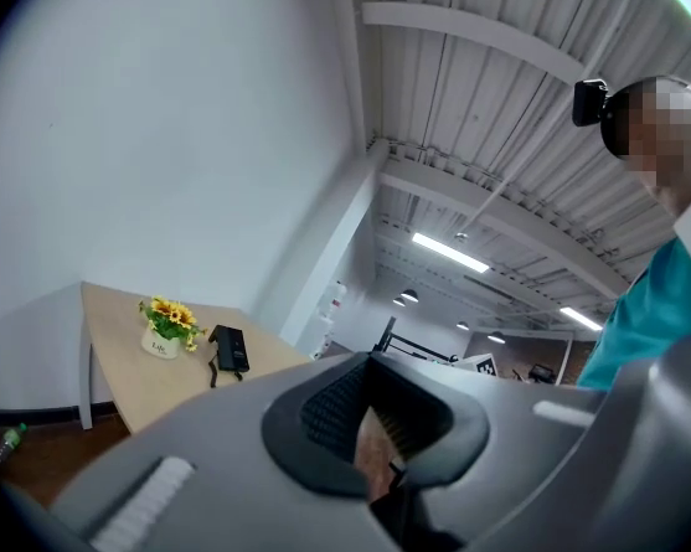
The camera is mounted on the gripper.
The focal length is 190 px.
The segment joining the spot at pixel (289, 305) and the phone seen at (232, 347) has a length of 0.8 m.
Taking depth into account, the spot at pixel (256, 154) and the spot at pixel (381, 326) are 4.6 m apart.
Along the camera's viewing axis, the spot at pixel (298, 280) is 1.4 m out.
The straight-line distance between the spot at pixel (263, 254) and the spot at pixel (298, 280) is 0.4 m.
